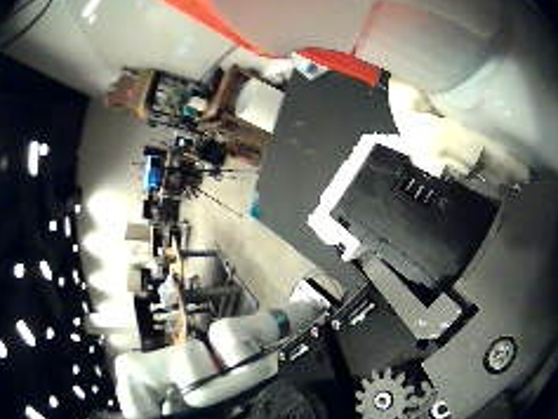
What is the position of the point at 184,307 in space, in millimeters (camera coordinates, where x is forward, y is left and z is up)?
(1399, 852, -906)

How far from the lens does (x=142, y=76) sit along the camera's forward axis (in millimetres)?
1275

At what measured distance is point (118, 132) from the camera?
3.604 meters

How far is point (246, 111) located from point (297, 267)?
1.270m

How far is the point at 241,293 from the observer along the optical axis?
2.152 metres

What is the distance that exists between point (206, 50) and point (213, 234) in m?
2.665

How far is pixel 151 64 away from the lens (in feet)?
3.886

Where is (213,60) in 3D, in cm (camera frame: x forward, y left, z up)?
(107.8, 52.2, 118.2)

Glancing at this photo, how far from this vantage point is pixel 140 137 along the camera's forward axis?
399.2 cm

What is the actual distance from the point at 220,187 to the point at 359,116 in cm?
282.2

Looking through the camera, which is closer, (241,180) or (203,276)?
(241,180)

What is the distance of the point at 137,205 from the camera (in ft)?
14.640

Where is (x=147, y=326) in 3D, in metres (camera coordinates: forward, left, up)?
(1.562, 1.544, -1.412)

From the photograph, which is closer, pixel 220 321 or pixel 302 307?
pixel 220 321

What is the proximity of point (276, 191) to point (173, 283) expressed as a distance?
1.687m

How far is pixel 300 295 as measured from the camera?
573 mm

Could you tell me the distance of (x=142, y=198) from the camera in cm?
450.6

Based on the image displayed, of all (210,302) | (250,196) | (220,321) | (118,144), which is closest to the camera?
(220,321)

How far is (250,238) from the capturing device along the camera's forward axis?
2095 millimetres

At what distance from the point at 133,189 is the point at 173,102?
4.782 m

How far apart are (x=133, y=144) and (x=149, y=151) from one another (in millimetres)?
706

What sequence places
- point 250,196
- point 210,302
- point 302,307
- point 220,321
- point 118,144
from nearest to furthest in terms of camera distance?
point 220,321 → point 302,307 → point 250,196 → point 210,302 → point 118,144

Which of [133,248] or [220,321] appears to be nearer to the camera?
[220,321]
